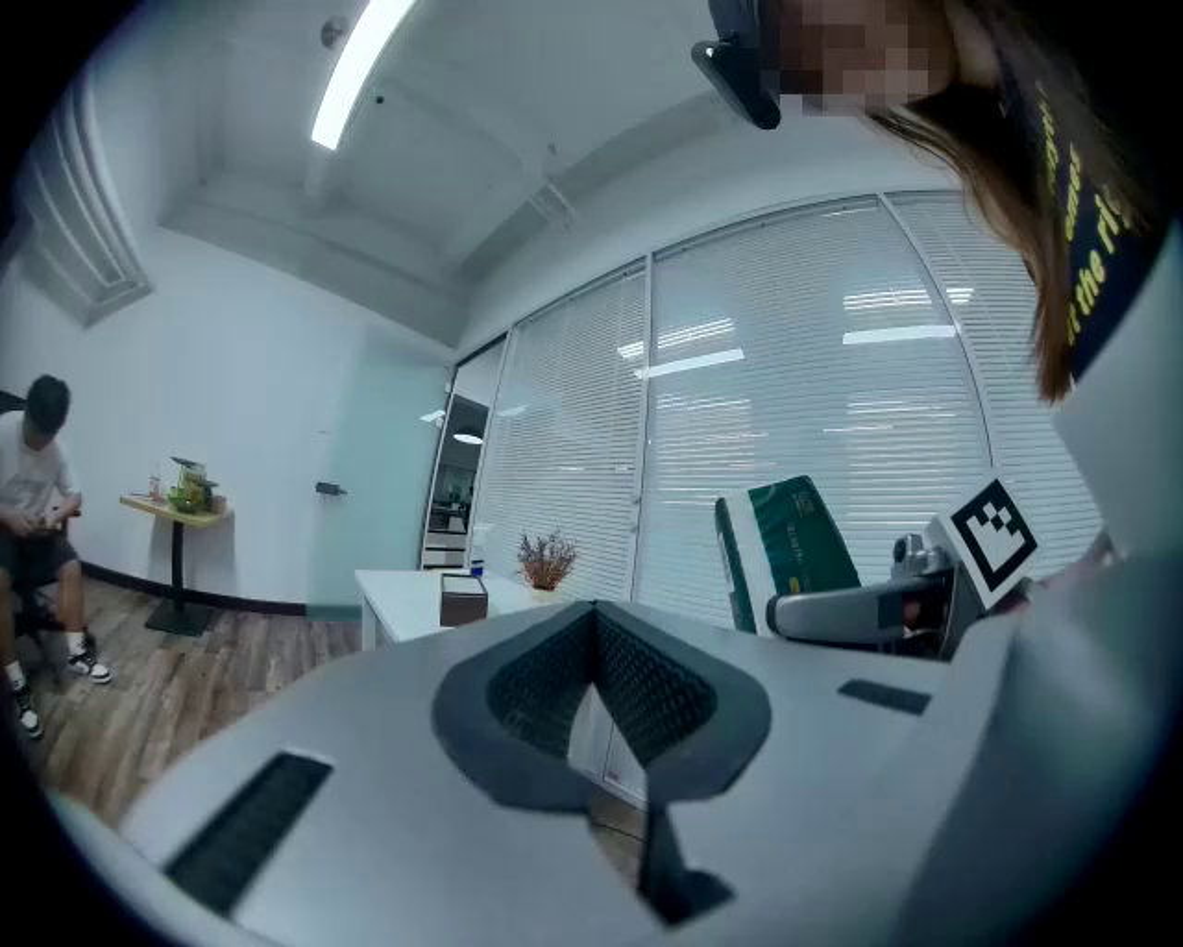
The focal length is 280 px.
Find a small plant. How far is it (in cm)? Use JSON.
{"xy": [546, 553], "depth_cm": 91.9}
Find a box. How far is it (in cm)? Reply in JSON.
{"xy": [463, 600], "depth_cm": 65.9}
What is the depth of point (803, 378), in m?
0.725
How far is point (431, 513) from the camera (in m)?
2.540
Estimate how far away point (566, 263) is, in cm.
167.0
